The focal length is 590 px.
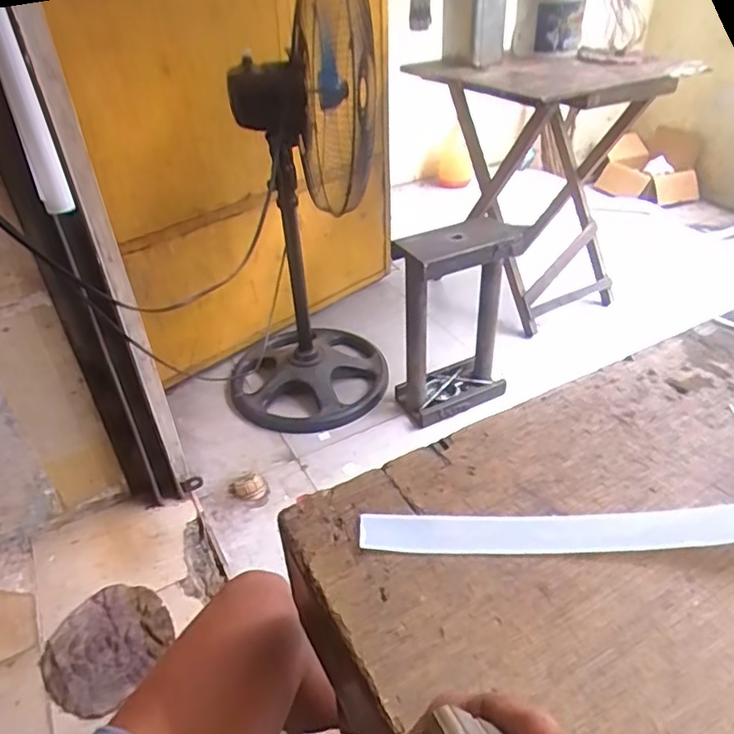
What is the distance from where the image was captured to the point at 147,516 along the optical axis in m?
1.082

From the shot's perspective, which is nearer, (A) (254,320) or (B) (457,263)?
(B) (457,263)

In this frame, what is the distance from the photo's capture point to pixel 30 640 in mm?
902

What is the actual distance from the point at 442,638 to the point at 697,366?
364mm

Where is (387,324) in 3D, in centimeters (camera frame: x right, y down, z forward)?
(6.9, -13.9, 192.8)

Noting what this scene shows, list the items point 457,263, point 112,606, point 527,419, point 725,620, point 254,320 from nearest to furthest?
1. point 725,620
2. point 527,419
3. point 112,606
4. point 457,263
5. point 254,320

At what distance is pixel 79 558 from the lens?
1.021 m

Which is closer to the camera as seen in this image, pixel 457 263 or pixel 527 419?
pixel 527 419

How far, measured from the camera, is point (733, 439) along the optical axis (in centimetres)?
47.0

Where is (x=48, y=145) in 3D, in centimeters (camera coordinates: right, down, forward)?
(-54.2, -37.8, 100.1)

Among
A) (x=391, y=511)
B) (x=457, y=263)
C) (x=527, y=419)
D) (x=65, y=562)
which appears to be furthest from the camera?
(x=457, y=263)

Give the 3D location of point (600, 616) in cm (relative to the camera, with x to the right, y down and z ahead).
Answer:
(14.3, 15.3, 36.0)

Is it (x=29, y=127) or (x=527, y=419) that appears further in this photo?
(x=29, y=127)

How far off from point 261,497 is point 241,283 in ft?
1.970

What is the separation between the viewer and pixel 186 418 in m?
1.545

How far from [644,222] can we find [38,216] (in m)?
1.859

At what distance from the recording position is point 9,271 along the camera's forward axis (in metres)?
0.819

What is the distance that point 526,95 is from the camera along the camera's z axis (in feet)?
4.206

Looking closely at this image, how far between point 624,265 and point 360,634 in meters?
1.761

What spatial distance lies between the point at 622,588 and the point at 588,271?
1.542 metres

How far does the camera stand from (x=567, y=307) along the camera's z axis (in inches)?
68.42

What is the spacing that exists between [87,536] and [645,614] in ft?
3.191

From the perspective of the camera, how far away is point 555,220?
191.8cm
